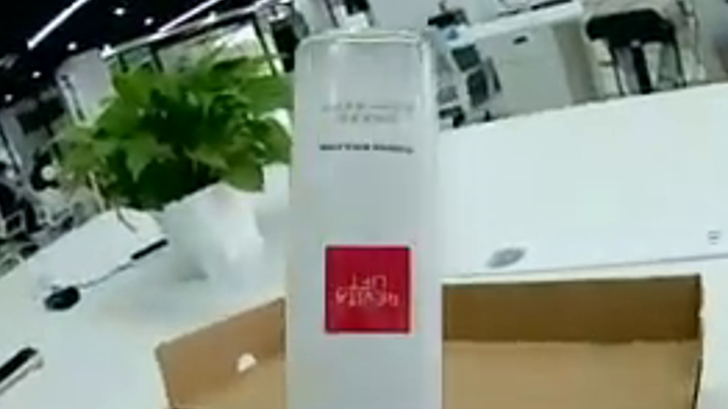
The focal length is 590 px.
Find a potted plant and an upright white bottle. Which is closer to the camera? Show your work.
Potted plant: at (198, 146), depth ~ 75.8 cm
Upright white bottle: at (362, 340), depth ~ 10.3 cm
Depths: 10.3 < 75.8
Closer to the camera: upright white bottle
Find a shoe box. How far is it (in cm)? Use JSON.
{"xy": [546, 382], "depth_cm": 29.2}
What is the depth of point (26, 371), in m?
0.747
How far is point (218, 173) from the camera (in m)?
0.786
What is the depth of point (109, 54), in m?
5.241
